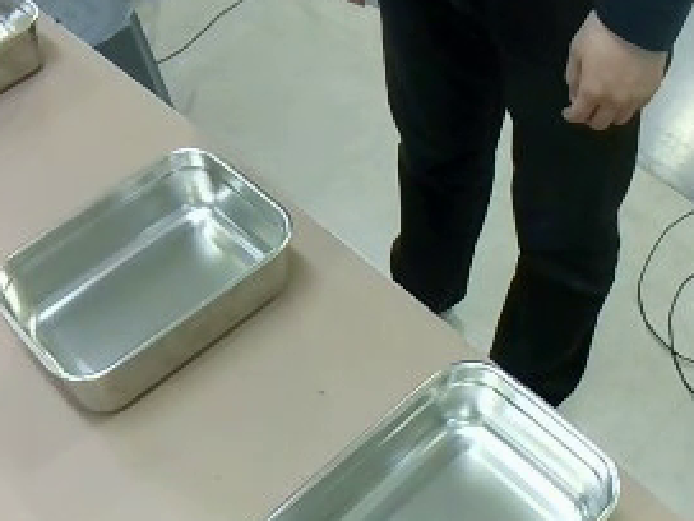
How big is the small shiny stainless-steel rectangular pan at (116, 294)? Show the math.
Real size ~ 19.1 cm
Edge pixels: (36, 353), (262, 191)
Size in the image = sqrt((262 - 36)**2 + (353 - 191)**2) = 278 px
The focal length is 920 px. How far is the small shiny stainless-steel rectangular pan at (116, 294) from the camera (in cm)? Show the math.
Depth = focal length * real size / size in the image = 920 * 19.1 / 278 = 63.2 cm
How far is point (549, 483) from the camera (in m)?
0.538
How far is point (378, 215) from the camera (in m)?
1.884
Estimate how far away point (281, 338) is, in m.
0.611
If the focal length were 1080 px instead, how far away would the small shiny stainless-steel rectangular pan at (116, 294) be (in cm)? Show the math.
Depth = focal length * real size / size in the image = 1080 * 19.1 / 278 = 74.2 cm
